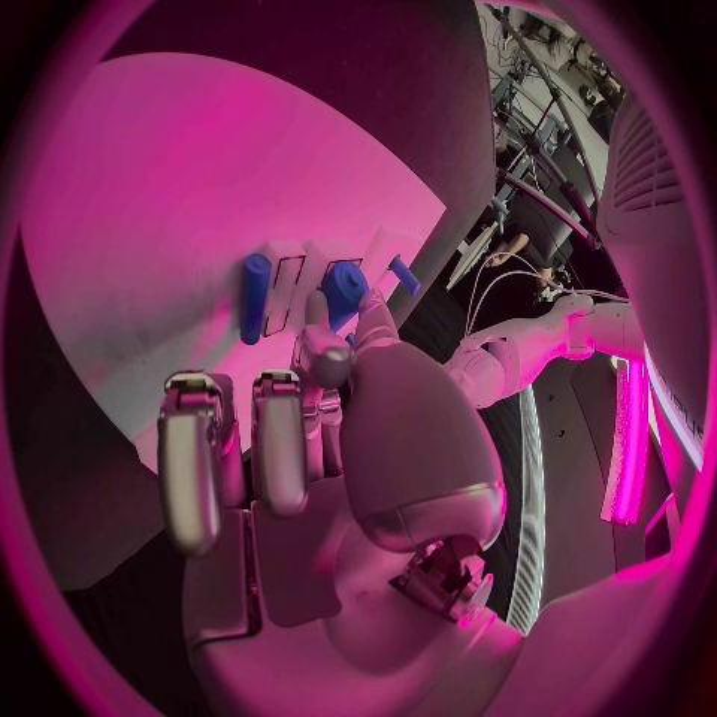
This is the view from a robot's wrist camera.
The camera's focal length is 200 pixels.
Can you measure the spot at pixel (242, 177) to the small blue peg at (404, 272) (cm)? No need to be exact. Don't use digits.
Eighteen centimetres.
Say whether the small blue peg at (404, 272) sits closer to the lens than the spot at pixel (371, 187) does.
No.
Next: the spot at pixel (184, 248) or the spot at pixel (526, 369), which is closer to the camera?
The spot at pixel (184, 248).
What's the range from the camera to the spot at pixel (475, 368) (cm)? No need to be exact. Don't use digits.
Twenty-nine centimetres.
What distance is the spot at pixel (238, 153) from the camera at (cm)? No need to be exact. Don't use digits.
Five centimetres.
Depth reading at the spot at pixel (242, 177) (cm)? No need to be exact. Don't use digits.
Six centimetres.
